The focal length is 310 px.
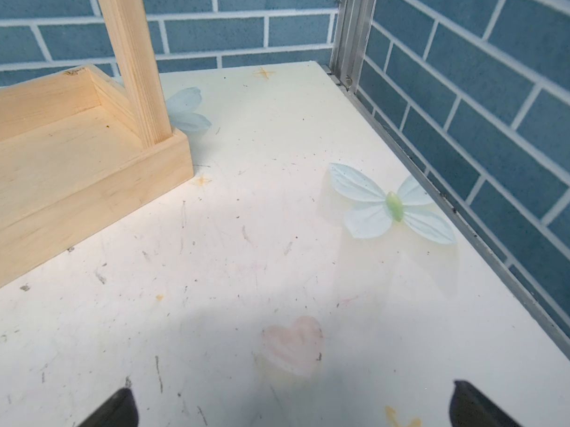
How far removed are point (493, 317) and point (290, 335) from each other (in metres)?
0.141

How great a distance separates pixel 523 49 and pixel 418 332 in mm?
226

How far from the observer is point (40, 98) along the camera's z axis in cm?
28.9

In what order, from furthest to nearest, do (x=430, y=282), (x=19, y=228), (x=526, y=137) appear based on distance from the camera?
1. (x=526, y=137)
2. (x=430, y=282)
3. (x=19, y=228)

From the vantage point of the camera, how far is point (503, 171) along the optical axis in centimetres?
28.9

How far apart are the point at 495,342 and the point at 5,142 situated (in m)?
0.421

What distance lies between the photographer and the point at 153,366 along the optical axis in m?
0.176

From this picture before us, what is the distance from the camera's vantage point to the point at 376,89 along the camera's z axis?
17.60 inches

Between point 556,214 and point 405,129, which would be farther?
point 405,129

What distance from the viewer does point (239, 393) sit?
171mm

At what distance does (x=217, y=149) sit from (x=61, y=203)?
0.464 ft

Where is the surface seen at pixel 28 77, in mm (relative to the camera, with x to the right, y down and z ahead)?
(-296, -146, 364)

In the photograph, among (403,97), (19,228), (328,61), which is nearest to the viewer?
(19,228)

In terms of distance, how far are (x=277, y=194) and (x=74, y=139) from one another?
0.194 m

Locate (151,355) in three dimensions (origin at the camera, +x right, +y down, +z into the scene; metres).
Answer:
(-0.077, 0.076, 0.180)

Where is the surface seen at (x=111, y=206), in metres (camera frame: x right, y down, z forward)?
(-0.128, -0.004, 0.232)

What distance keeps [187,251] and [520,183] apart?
11.19 inches

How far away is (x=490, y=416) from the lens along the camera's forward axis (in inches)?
3.00

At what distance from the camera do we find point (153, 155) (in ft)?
0.772

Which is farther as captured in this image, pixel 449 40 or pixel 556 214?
pixel 449 40

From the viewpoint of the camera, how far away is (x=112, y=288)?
20.5 centimetres

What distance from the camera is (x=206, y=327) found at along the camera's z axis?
0.634 ft

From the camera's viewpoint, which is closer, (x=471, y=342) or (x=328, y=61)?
(x=471, y=342)
